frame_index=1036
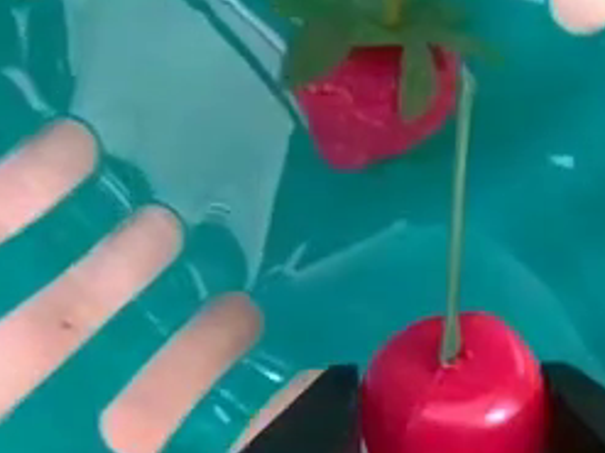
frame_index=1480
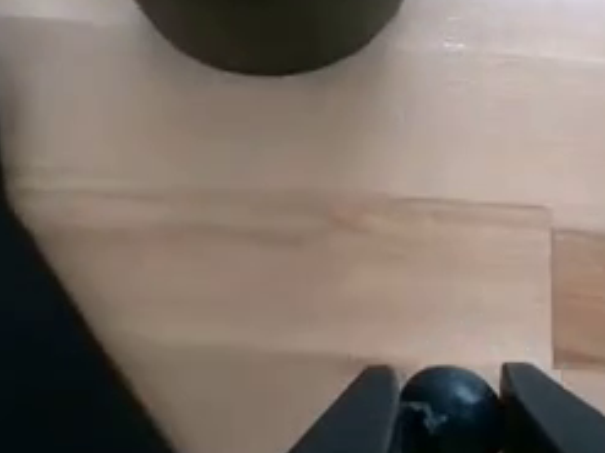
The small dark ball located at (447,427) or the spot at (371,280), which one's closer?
small dark ball located at (447,427)
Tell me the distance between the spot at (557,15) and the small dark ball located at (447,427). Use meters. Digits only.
0.168
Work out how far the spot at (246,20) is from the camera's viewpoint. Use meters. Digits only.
0.194
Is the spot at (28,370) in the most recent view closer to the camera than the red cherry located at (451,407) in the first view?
no
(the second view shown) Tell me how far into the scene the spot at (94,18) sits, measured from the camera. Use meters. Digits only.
0.235
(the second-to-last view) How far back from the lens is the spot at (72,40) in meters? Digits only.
0.175
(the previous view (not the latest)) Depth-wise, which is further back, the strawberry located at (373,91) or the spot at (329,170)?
spot at (329,170)
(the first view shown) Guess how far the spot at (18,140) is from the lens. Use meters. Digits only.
0.177
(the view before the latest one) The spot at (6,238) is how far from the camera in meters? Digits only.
0.168
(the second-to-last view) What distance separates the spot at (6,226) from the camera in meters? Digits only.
0.170
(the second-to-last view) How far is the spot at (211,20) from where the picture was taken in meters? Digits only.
0.169
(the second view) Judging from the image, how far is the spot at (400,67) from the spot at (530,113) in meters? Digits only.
0.039
